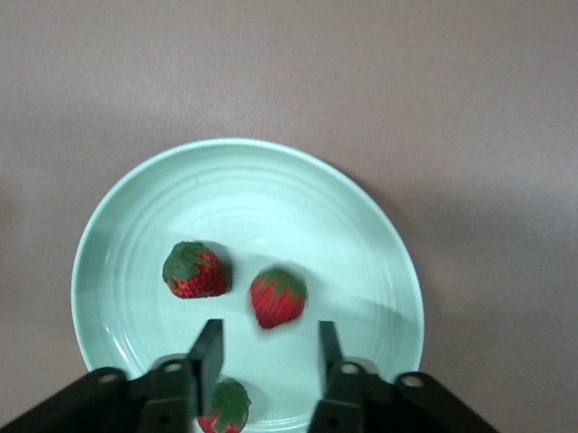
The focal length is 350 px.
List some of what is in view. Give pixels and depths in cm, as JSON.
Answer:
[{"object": "pale green plate", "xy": [271, 204], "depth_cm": 19.7}]

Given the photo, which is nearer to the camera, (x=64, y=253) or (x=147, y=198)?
(x=147, y=198)

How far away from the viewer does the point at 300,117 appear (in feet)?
0.639

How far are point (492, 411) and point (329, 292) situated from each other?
0.400 feet

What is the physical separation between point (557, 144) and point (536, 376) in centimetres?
13.1

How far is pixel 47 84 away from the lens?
0.697 ft

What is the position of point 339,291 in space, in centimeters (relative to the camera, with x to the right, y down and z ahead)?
(2.7, 4.1, 20.0)

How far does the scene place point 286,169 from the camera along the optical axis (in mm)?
186

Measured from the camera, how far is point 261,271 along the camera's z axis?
0.205m

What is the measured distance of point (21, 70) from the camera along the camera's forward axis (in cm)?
21.3

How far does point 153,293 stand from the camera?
217 millimetres

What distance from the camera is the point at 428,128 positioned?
0.612 ft

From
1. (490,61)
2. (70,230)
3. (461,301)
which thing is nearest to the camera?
(490,61)

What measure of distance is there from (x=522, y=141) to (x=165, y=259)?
21.0 centimetres

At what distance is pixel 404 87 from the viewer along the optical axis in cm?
18.5

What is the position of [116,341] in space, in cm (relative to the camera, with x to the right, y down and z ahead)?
(-10.9, 7.5, 21.6)

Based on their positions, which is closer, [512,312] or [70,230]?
[512,312]

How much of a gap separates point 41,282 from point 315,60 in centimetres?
22.9
